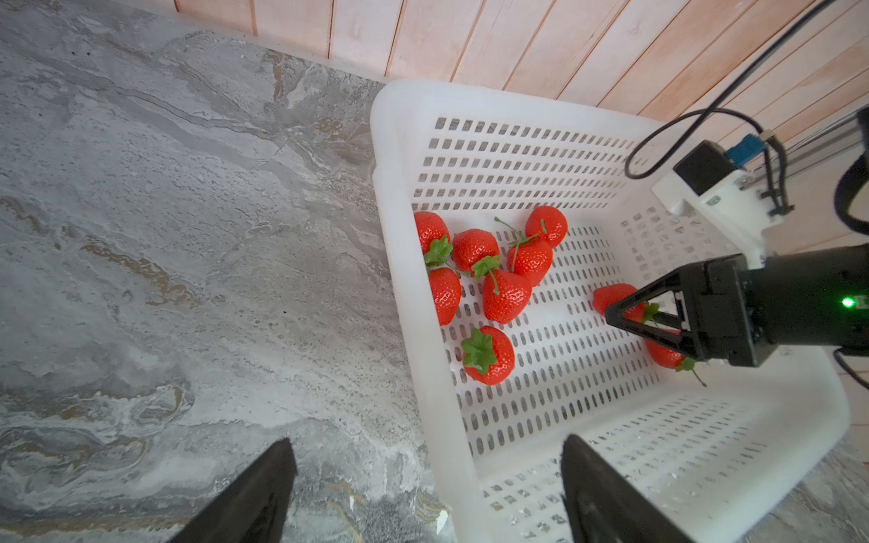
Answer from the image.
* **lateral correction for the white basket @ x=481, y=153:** right
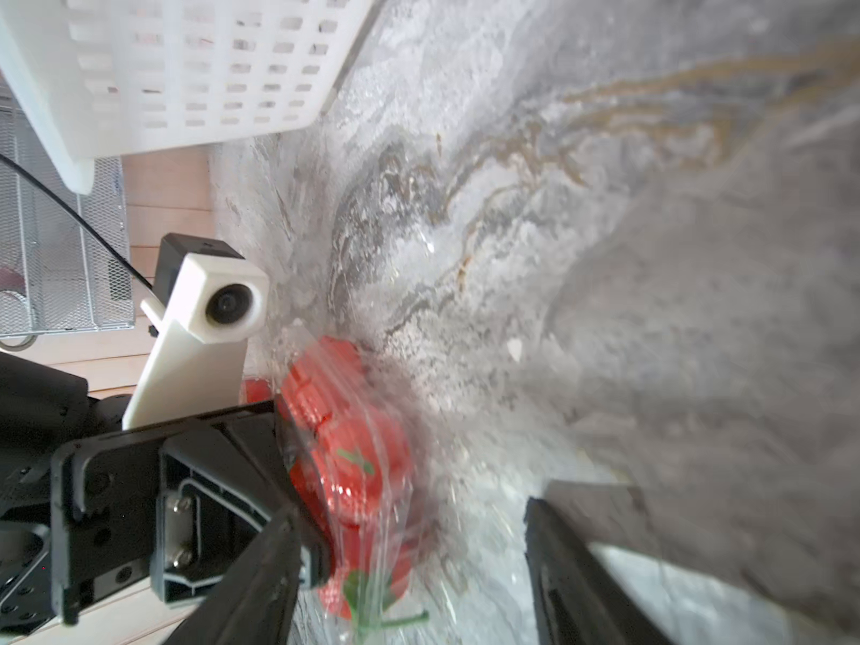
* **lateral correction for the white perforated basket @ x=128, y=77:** left
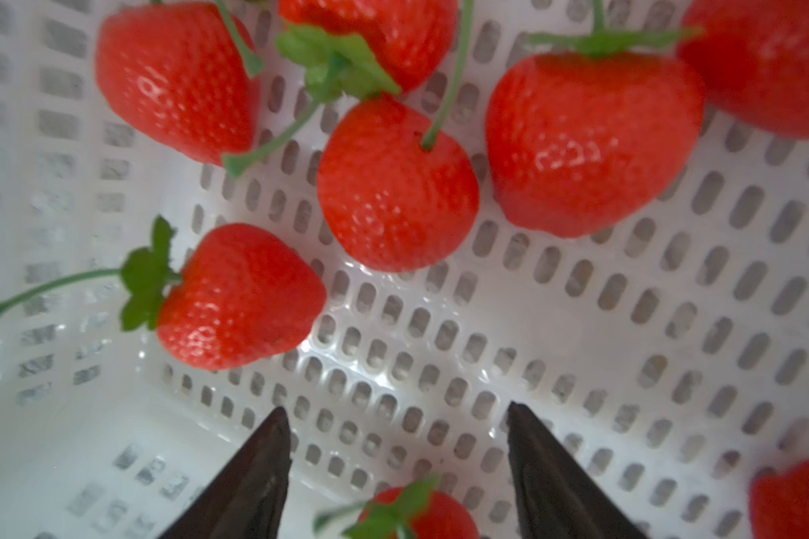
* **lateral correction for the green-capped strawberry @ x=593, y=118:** right
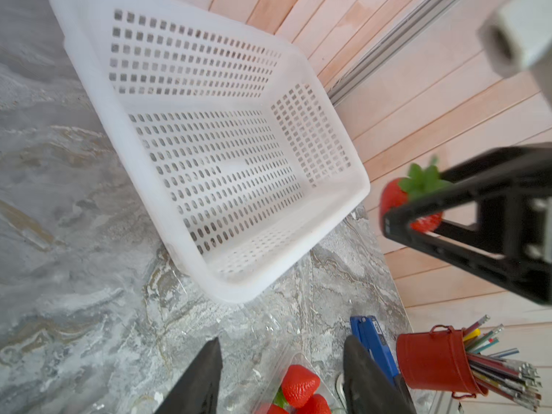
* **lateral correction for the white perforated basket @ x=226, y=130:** left
